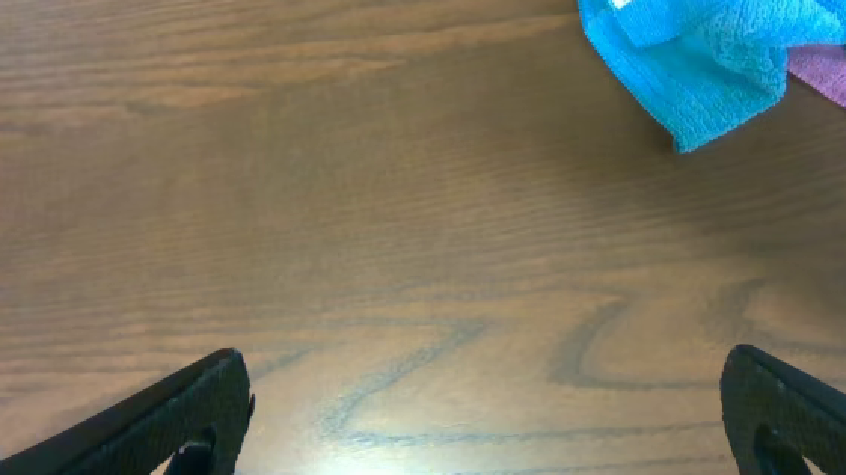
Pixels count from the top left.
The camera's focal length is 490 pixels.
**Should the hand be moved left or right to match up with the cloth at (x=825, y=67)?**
For alignment with the cloth at (x=825, y=67), the direction of travel is right.

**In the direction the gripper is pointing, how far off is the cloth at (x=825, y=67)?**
Looking down the gripper's axis, the fingertips are behind the cloth at (x=825, y=67) by 23.3 centimetres.

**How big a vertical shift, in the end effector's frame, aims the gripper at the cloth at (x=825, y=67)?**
To bring the jaws onto the cloth at (x=825, y=67) vertically in the wrist view, the gripper should travel 2.7 centimetres up.

